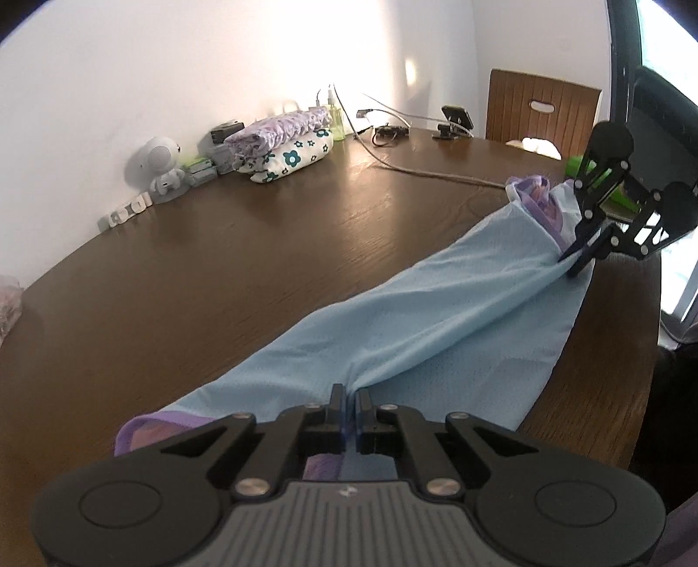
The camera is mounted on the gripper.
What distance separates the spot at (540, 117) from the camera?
76.1 cm

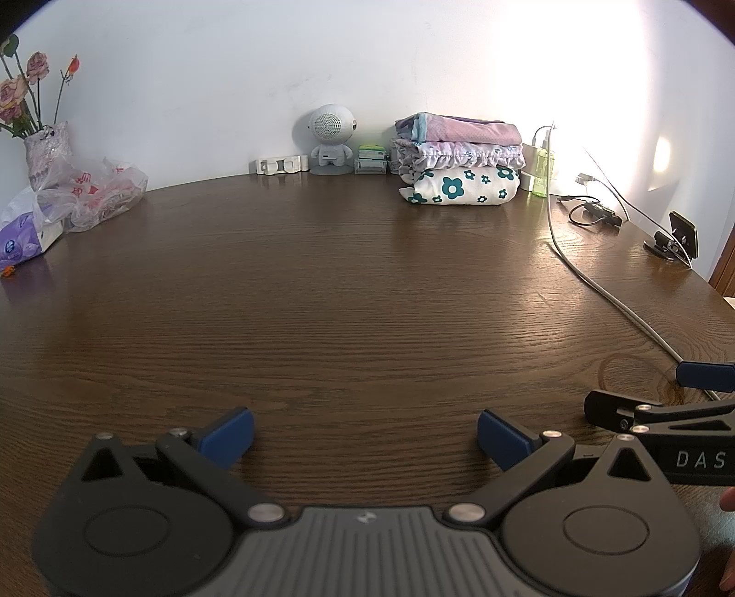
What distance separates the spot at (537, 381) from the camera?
18.3 cm

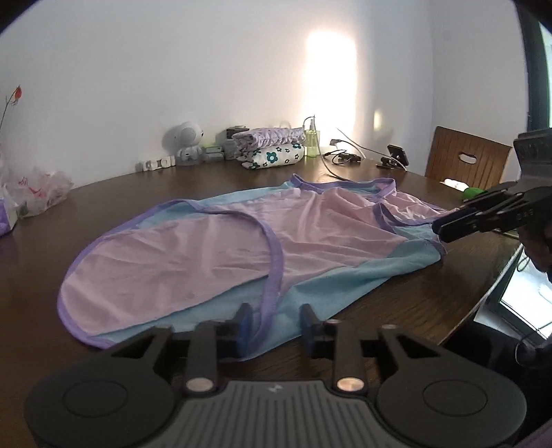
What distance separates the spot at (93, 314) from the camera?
16.0 cm

